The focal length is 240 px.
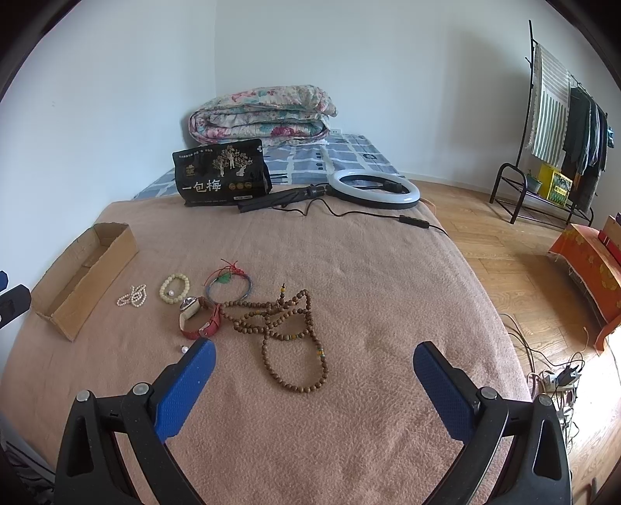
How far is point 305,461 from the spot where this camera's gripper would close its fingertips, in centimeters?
14.7

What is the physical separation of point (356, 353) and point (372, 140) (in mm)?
1620

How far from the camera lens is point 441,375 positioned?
76 mm

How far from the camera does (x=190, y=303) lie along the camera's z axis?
288 millimetres

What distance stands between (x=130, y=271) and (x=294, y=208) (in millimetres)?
376

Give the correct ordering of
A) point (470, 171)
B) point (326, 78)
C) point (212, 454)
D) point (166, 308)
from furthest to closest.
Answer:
point (470, 171) → point (326, 78) → point (166, 308) → point (212, 454)

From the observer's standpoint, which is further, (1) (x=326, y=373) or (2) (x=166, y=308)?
(2) (x=166, y=308)

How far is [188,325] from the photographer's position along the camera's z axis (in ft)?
0.93

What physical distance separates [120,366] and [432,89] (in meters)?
2.02

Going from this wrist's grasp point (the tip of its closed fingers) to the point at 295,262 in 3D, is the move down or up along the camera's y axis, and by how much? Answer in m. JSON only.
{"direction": "up", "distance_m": 0.049}

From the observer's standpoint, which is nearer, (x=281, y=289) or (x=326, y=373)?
(x=326, y=373)

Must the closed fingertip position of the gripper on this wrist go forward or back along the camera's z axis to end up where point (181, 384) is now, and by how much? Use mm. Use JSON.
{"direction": "back", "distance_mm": 57}

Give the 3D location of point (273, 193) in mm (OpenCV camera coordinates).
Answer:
(-91, -176, 524)

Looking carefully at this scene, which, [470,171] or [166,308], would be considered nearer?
[166,308]

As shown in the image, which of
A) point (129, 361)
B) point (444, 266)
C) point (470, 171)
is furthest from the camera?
point (470, 171)

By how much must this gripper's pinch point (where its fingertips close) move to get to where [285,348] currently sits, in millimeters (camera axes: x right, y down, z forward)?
(-33, 55, 137)

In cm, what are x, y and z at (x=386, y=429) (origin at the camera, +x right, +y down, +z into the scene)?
(7.4, 15.9, 19.3)

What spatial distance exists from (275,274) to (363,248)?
0.526 feet

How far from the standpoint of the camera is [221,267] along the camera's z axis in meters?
0.37

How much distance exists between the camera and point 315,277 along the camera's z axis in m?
0.36

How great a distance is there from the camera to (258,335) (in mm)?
278

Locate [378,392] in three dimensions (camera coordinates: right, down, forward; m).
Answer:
(0.070, 0.130, 0.223)

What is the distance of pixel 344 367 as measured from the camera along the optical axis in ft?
0.81

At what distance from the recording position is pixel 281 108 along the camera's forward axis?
0.94 m

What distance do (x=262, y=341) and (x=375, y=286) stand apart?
177 millimetres

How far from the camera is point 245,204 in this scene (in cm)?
50.1

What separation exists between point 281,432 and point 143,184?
1001 mm
